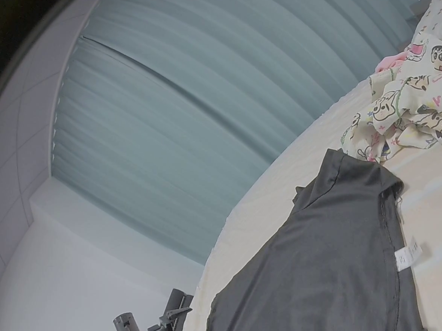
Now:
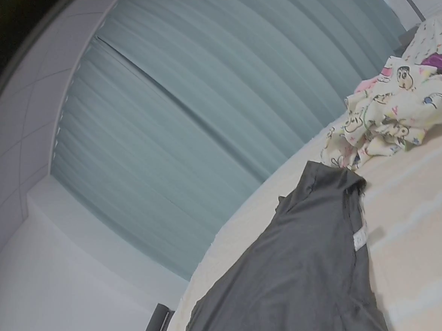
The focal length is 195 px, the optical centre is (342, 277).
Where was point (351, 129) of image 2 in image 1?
[381, 116]
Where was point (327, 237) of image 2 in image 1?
[362, 247]
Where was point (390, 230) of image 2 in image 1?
[437, 250]
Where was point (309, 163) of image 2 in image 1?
[330, 151]
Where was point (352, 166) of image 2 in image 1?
[380, 158]
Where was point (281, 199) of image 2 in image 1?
[299, 190]
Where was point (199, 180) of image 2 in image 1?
[206, 163]
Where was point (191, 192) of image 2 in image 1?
[199, 176]
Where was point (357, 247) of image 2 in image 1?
[400, 268]
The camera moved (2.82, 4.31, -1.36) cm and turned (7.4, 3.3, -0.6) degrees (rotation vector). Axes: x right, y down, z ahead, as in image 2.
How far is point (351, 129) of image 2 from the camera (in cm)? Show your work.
Same point in image 1: (381, 116)
Lens distortion: too large to triangulate
Depth ≈ 25.6 cm
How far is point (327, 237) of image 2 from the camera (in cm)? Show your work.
Same point in image 1: (362, 247)
Lens distortion: small
With the camera's turn undone = (362, 247) rotated by (-7.4, -3.3, 0.6) degrees = (351, 273)
Disparity in y = 273 − 237 = 36 px
Pixels from centre = 273 − 277 = -4 px
Depth = (focal length × move down − pixels from centre × move ahead) ÷ disparity = (195 × 4.31 − (-4) × (-1.36)) ÷ 36 = (840.45 − 5.44) ÷ 36 = 835.01 ÷ 36 = 23.2 cm
